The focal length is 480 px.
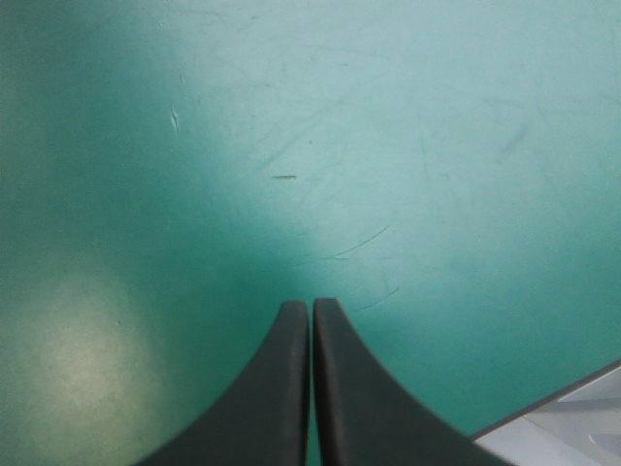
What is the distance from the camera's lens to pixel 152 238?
0.646 ft

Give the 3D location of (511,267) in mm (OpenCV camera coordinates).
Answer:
(87, 25, 204)

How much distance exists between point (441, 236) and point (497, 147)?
45mm

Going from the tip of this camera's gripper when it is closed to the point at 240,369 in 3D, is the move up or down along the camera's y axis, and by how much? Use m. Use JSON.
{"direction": "down", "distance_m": 0.034}

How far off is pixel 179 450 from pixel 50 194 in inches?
6.49

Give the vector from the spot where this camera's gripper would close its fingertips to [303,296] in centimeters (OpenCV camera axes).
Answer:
(-0.3, 0.5, 7.9)

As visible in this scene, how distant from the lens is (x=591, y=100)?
210mm

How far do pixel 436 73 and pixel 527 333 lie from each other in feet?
0.383

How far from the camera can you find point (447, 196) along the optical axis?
0.671 ft

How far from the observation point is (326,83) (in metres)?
0.205

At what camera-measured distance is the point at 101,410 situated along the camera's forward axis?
0.192m

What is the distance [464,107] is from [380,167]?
4.5cm

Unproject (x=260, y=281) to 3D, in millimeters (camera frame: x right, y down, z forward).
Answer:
(-19, 30, 198)

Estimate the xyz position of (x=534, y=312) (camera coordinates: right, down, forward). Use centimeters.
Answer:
(9.6, 4.3, 20.4)

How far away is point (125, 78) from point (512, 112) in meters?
0.164

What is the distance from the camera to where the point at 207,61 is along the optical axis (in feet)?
0.665

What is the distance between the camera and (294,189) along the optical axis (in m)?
0.201

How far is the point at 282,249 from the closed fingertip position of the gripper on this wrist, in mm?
82

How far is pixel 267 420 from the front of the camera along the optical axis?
69 millimetres

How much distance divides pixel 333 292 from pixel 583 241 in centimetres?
10.9

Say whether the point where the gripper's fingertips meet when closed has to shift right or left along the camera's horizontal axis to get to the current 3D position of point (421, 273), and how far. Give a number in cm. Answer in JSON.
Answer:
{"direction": "right", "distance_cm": 4.7}

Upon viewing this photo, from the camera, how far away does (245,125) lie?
7.95 inches
